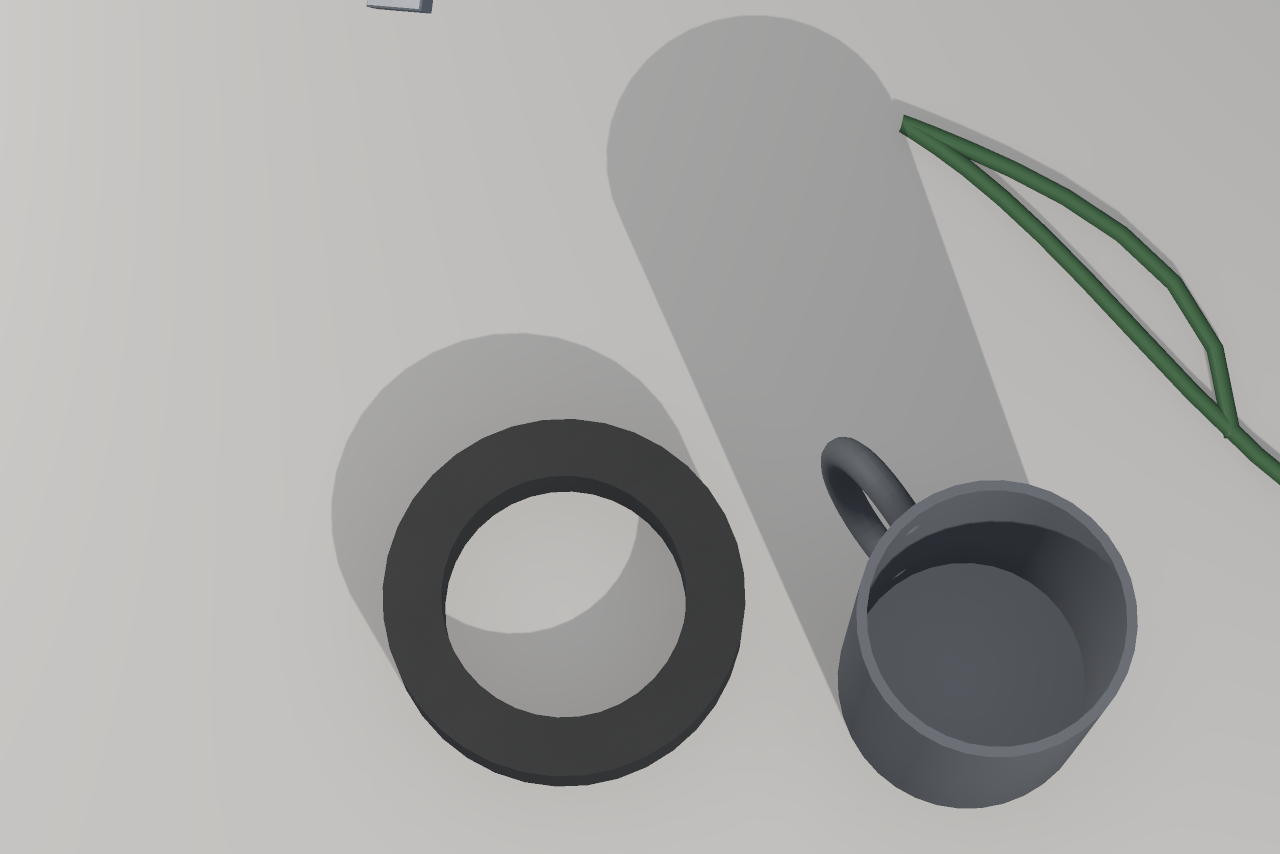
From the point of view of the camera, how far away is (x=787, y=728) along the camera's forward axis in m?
1.207

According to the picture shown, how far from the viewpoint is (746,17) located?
4.130 ft

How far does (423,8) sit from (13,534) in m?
0.259

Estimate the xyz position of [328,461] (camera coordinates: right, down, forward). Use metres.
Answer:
(-0.099, 0.011, 1.226)

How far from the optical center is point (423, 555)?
1.195 metres

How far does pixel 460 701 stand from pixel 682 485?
9.6 cm

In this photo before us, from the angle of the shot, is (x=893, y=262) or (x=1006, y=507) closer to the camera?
(x=1006, y=507)

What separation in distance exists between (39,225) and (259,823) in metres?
0.208

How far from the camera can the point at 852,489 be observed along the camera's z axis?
1.178m

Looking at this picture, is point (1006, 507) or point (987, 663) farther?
point (987, 663)

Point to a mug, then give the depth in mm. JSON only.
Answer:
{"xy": [975, 631], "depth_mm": 1209}

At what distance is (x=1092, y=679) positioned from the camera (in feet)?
3.880

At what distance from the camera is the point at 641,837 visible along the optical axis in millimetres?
1199

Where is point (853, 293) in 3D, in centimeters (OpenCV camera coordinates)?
(6.9, -4.3, 123.8)

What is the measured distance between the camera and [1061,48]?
1.256m

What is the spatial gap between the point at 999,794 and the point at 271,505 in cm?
24.8

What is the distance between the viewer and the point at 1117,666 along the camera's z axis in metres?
1.100
